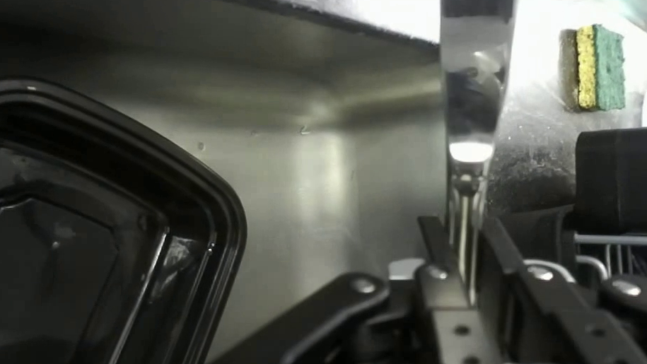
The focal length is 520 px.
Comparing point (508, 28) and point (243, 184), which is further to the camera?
point (243, 184)

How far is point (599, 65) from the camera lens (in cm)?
42.3

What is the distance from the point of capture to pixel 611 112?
48.2cm

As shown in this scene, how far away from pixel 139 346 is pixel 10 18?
0.17 metres

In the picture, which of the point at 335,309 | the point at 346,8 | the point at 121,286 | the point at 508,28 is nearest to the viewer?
the point at 335,309

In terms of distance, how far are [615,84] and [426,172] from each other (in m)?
0.24

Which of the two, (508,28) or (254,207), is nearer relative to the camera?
(508,28)

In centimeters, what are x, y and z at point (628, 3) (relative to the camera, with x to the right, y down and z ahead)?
(234.4, -137.7, 381.6)

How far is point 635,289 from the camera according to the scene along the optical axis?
0.11 m

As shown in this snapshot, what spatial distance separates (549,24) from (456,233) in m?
0.31

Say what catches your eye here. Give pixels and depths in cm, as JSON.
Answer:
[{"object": "tray", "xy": [37, 250], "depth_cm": 25.0}, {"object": "sink", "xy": [314, 165], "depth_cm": 37.3}, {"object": "knife", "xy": [476, 87], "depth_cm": 13.7}]

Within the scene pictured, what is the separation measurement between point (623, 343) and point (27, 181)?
0.798ft

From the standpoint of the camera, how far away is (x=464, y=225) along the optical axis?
15.0 cm

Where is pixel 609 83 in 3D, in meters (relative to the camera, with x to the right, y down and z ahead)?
(0.254, -0.088, 0.442)

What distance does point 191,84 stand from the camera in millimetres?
298

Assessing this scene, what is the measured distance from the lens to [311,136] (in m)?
0.37

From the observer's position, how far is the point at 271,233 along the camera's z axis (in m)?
0.36

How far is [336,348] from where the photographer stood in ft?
0.34
